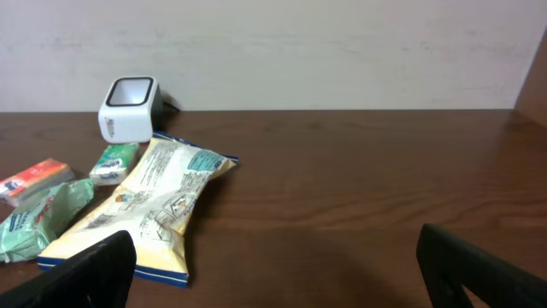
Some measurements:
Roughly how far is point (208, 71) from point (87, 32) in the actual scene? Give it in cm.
23.4 centimeters
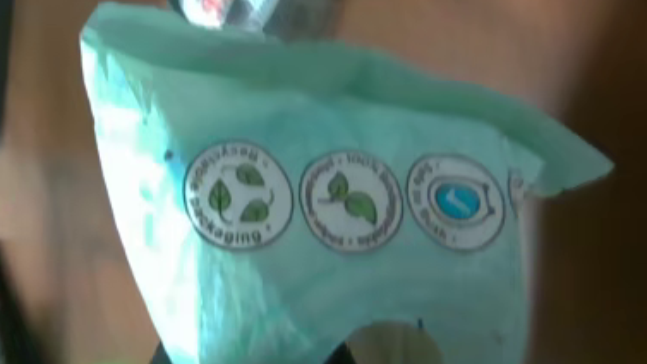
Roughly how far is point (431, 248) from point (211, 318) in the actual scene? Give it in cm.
2.9 centimeters
